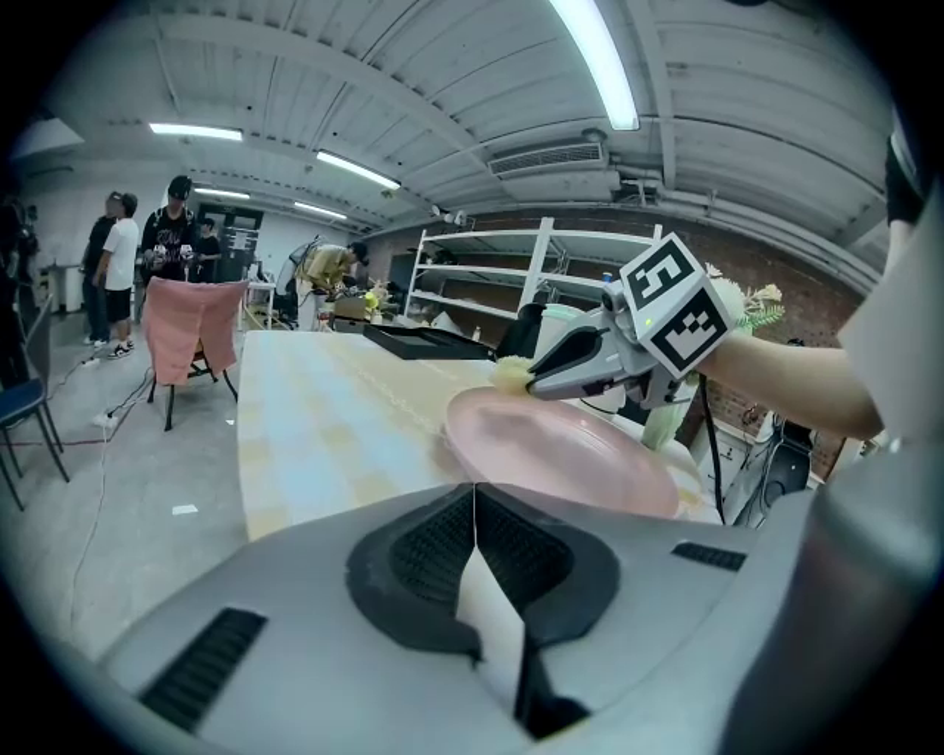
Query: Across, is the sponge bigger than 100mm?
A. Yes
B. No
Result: B.
